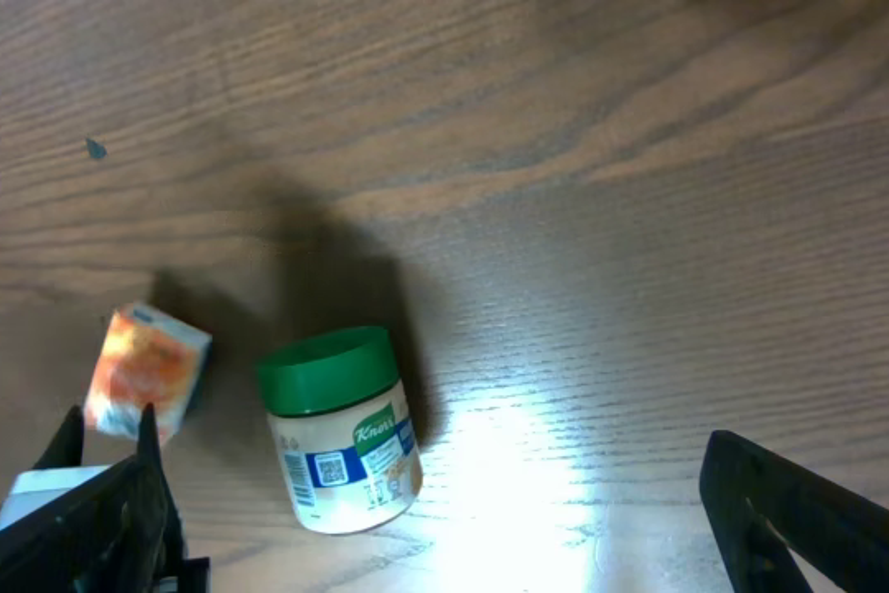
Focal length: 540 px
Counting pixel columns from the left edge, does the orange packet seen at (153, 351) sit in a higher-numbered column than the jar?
no

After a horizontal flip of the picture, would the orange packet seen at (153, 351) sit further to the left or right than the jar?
right

